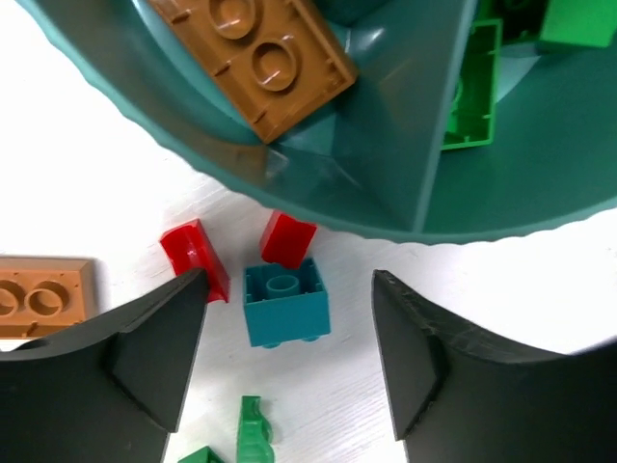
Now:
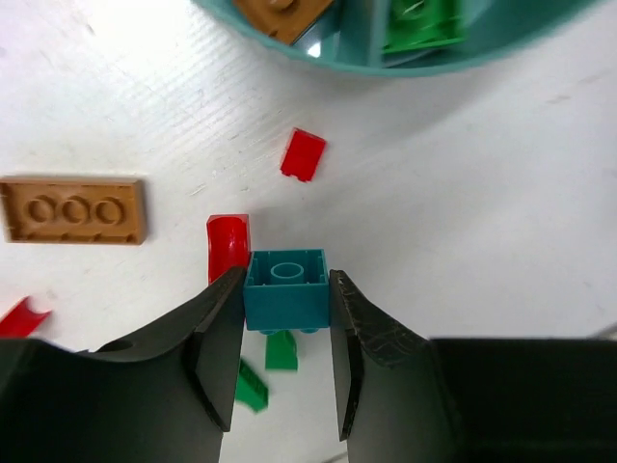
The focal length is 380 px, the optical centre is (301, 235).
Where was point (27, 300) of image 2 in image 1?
out of view
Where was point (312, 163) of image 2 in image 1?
[301, 248]
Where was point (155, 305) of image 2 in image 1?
hidden
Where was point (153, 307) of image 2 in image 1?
hidden
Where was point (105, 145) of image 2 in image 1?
[44, 218]
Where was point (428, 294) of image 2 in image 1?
hidden
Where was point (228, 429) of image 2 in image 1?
on the gripper
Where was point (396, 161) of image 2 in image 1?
hidden
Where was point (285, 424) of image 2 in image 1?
out of view
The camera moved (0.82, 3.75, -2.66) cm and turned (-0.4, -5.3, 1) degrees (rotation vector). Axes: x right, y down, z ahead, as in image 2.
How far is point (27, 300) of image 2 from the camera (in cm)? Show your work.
Same point in image 1: out of view, so can't triangulate
Depth ~ 20.9 cm
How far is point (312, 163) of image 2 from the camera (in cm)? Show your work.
Same point in image 1: (301, 248)
Lens distortion: small
Without the rotation = (301, 248) rotated by (0.4, 5.3, -1) degrees = (336, 245)
Disparity in y = 245 - 163 = 82 px
Pixels from centre = 245 - 235 = 10 px
Depth = (focal length * move down - pixels from centre * move ahead) / disparity = (380 * 3.75 - 10 * (-2.66)) / 82 = (1425 - (-26.6)) / 82 = 1451.6 / 82 = 17.7 cm
